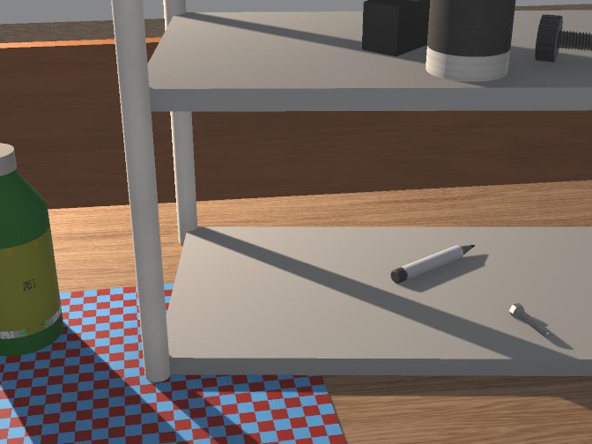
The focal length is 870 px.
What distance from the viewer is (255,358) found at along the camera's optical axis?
23.46 inches

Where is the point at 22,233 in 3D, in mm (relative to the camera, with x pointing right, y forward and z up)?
(-185, 585, -7)

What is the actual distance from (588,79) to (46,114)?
596 millimetres

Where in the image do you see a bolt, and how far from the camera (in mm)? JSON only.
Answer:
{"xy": [558, 39], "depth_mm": 551}

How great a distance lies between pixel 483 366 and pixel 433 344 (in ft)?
0.118

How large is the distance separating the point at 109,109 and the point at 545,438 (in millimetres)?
583

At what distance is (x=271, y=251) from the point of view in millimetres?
735

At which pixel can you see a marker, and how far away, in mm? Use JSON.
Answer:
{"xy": [429, 262], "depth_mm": 698}

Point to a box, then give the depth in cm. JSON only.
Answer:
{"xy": [395, 25], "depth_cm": 56.5}

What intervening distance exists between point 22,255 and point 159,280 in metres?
0.104

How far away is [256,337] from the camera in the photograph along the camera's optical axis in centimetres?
61.8

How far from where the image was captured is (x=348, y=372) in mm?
601

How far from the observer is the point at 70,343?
635 millimetres

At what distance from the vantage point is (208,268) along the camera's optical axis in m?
0.708

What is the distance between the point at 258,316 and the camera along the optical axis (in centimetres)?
64.3

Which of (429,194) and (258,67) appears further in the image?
(429,194)

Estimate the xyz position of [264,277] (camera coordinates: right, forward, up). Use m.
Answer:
(-0.025, 0.696, -0.044)

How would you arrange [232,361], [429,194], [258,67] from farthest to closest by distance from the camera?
[429,194] > [232,361] > [258,67]

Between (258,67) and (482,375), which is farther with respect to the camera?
(482,375)

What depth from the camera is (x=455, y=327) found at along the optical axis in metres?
0.631
